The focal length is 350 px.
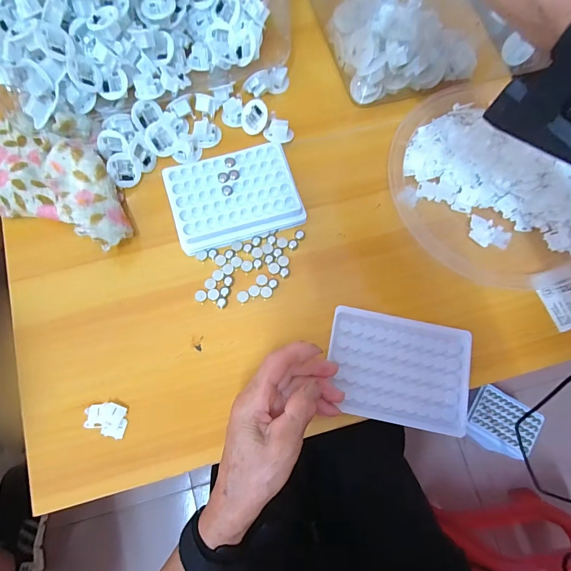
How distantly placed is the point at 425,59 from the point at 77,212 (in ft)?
1.232

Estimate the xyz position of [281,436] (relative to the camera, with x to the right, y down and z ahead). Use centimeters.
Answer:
(-0.4, 10.9, 24.0)

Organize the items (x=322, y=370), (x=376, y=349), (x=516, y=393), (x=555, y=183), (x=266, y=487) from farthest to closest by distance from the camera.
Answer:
(x=516, y=393)
(x=555, y=183)
(x=376, y=349)
(x=322, y=370)
(x=266, y=487)

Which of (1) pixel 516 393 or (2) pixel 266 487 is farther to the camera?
(1) pixel 516 393

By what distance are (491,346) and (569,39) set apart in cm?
23.8

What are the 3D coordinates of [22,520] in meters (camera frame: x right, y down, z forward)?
(-0.503, 0.449, 0.587)

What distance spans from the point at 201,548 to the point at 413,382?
0.737ft

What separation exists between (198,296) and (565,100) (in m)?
0.294

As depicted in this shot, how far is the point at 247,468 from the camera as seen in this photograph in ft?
0.771

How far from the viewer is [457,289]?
353 millimetres

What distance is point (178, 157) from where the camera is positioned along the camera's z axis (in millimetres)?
378

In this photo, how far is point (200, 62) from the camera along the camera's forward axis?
15.36 inches

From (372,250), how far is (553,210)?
0.588 feet

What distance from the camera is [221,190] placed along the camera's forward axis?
1.171 ft

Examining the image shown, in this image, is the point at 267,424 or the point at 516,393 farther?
the point at 516,393

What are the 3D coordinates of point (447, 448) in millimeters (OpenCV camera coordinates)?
(351, 360, 752)

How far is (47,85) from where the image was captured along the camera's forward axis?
332 millimetres

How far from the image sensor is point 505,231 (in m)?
0.380

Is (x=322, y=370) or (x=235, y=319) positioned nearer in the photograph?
(x=322, y=370)

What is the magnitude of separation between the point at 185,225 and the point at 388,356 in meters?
0.233

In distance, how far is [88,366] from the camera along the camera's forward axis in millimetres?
302

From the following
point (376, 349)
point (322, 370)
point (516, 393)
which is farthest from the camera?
point (516, 393)

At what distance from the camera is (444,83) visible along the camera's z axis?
1.401ft
